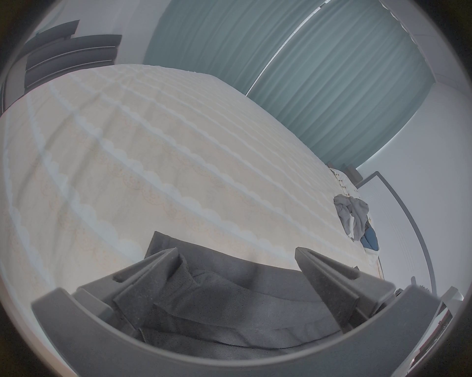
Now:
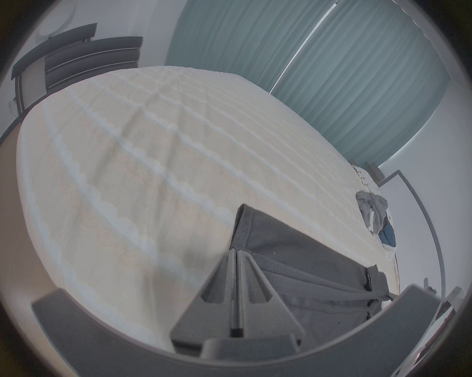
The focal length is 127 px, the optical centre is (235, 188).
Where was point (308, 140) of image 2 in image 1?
[281, 142]
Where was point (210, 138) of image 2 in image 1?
[138, 143]
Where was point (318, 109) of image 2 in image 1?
[296, 112]
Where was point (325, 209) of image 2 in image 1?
[295, 225]
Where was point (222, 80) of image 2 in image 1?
[189, 79]
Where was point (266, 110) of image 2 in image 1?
[234, 110]
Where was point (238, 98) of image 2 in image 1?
[200, 96]
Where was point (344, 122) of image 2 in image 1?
[321, 125]
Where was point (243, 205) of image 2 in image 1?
[157, 235]
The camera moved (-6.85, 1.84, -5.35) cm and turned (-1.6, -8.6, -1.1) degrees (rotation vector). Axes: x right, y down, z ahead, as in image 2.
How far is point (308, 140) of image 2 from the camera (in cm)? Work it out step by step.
In image 1: (281, 142)
Lens distortion: too large to triangulate
Depth ≈ 54.6 cm
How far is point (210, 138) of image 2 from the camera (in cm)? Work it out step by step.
In image 1: (138, 143)
Lens distortion: too large to triangulate
Depth ≈ 21.9 cm
